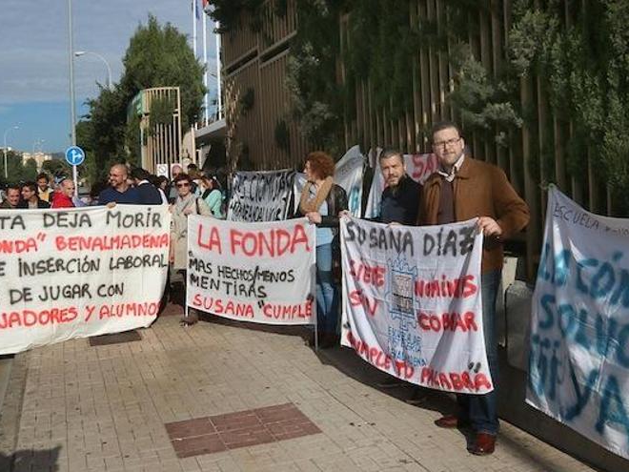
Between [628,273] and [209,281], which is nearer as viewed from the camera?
[628,273]

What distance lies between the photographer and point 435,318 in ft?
16.0

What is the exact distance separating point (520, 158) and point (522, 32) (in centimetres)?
99

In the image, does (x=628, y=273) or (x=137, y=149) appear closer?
(x=628, y=273)

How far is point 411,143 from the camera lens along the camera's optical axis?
7925 mm

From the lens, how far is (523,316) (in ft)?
15.5

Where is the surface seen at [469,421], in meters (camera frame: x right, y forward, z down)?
(0.96, 4.87, 1.15)

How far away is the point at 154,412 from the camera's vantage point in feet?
18.1

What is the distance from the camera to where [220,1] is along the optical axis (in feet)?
47.8

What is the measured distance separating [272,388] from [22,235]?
122 inches

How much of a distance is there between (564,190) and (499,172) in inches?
44.0

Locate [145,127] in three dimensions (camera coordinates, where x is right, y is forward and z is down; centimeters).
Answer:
(-764, 3541, -490)

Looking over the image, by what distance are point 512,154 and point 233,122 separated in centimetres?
1048

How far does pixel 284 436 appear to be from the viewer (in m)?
4.89

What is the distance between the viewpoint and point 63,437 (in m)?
5.11

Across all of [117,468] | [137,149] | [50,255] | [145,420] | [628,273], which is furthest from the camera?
[137,149]

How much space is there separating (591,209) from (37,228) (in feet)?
16.6

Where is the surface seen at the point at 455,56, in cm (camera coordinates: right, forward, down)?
(119, 665, -151)

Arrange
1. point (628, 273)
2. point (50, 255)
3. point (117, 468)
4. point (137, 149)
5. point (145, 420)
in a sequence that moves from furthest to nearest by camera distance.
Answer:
point (137, 149) → point (50, 255) → point (145, 420) → point (117, 468) → point (628, 273)

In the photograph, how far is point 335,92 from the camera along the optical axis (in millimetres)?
9752

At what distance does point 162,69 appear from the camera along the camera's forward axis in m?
46.4

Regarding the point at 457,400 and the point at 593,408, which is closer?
the point at 593,408

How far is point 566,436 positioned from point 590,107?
6.41 feet
